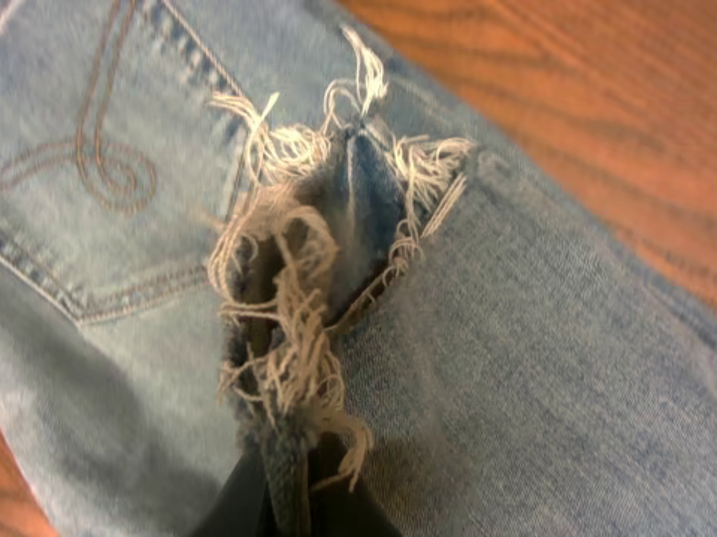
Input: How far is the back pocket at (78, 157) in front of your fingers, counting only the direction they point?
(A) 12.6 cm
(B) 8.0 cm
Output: A
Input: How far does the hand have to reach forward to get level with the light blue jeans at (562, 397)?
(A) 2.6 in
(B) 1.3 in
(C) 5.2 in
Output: A
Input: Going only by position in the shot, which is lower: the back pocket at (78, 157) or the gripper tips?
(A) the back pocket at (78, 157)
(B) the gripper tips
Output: B
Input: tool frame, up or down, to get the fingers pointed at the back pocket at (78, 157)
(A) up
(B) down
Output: A
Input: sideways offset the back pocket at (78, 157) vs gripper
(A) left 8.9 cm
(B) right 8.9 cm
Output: A
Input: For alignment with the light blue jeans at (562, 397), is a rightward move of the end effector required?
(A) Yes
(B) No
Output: A
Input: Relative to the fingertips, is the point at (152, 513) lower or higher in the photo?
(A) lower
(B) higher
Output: A
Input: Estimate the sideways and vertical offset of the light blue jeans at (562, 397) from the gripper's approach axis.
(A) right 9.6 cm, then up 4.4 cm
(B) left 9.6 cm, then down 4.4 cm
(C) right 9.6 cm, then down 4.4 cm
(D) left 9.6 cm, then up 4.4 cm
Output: C
